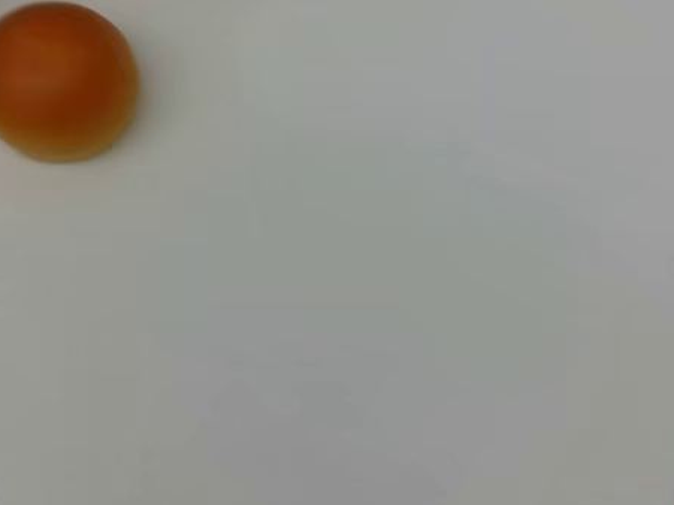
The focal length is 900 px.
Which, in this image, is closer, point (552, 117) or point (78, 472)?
point (78, 472)

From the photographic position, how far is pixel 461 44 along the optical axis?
0.415 metres

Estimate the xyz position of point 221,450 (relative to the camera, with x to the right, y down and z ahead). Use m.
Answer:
(-0.043, 0.074, 0.339)

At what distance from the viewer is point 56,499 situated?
329 millimetres

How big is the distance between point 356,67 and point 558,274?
0.127 m

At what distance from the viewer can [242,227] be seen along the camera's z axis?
37.2 cm

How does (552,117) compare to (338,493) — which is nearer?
(338,493)

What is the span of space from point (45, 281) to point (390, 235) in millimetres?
141

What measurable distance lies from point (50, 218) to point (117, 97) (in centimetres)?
5.7

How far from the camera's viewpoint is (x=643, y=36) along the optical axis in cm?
42.4

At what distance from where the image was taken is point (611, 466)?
351 millimetres

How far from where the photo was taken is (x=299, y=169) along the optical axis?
1.260 feet

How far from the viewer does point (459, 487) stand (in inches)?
13.50

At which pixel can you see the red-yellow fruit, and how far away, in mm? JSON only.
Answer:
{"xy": [54, 78], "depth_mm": 340}

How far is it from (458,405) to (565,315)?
59 mm

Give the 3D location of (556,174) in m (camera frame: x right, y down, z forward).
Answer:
(0.095, -0.034, 0.394)

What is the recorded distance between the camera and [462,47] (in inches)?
16.31
